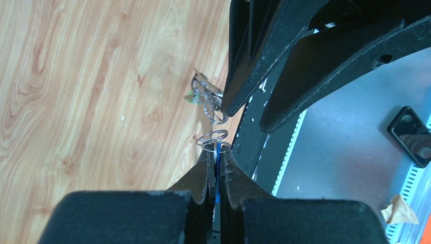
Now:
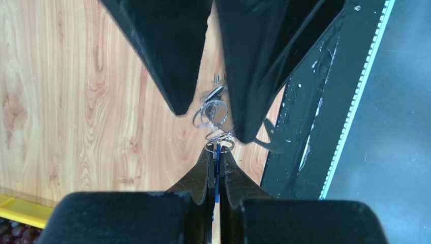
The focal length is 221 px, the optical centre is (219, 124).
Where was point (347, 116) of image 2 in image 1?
[287, 150]
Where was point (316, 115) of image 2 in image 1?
[263, 147]
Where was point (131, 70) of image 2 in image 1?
[83, 79]
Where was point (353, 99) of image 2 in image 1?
[292, 137]
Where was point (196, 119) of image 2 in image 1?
[151, 141]
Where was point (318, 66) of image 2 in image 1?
[268, 105]
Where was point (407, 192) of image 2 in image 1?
hidden
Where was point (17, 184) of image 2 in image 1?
out of view
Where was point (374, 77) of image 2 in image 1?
[307, 120]
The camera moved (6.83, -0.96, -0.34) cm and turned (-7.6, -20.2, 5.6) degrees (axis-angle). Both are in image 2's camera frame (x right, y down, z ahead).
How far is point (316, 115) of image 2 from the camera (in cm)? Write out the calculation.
Same point in image 1: (263, 147)
Lens distortion: small
Without the rotation = (263, 147) rotated by (7.6, 20.2, -5.6) degrees = (355, 109)
Shift in x = 355 − 316 = 39 px
Pixels from centre = 355 − 219 = 136 px
Depth = (focal length × move right − pixels from centre × move ahead) / shift = (221 × 6.83 − 136 × (-0.34)) / 39 = (1509.43 − (-46.24)) / 39 = 1555.67 / 39 = 39.9 cm
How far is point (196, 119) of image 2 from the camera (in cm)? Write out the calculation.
Same point in image 1: (151, 141)
Lens distortion: small
Without the rotation = (151, 141) rotated by (7.6, 20.2, -5.6) degrees = (231, 114)
Shift in x = 231 − 196 = 35 px
Pixels from centre = 231 − 219 = 12 px
Depth = (focal length × move right − pixels from centre × move ahead) / shift = (221 × 6.83 − 12 × (-0.34)) / 35 = (1509.43 − (-4.08)) / 35 = 1513.51 / 35 = 43.2 cm
